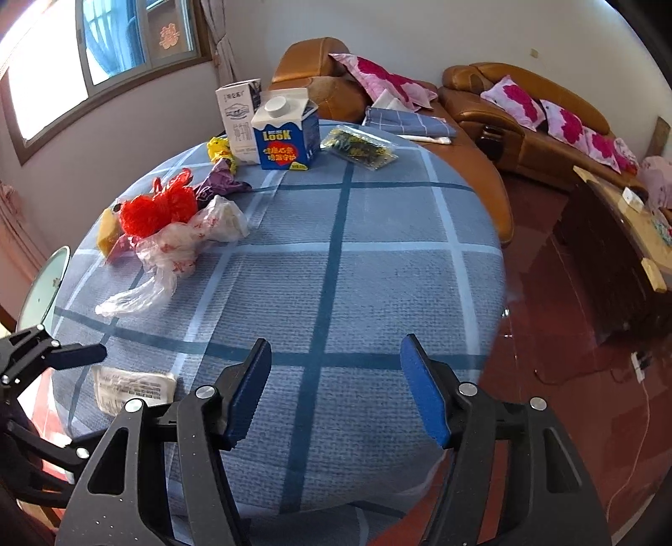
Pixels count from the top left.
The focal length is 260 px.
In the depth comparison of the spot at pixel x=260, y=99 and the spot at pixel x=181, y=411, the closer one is the spot at pixel x=181, y=411.
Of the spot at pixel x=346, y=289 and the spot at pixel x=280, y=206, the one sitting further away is the spot at pixel x=280, y=206.
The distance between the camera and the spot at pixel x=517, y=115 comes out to 123.3 centimeters.
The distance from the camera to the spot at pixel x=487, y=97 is 134.4 centimeters.
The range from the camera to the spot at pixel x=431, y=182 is 28.1 centimeters.
